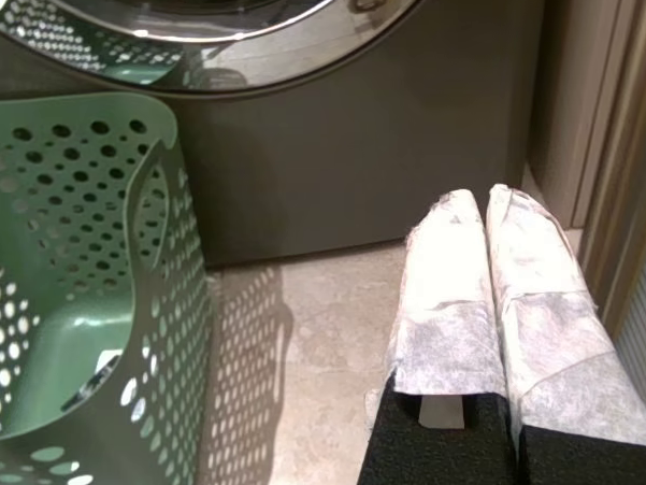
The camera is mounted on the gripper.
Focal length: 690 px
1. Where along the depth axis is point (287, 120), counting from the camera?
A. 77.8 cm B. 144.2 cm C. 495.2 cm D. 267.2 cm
A.
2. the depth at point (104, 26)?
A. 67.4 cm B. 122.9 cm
A.
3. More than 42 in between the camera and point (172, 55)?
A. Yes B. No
B.
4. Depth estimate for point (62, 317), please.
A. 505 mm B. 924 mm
B.
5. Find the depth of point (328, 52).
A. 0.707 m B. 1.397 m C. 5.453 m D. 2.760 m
A.
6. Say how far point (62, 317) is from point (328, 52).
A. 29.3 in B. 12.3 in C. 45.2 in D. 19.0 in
D.
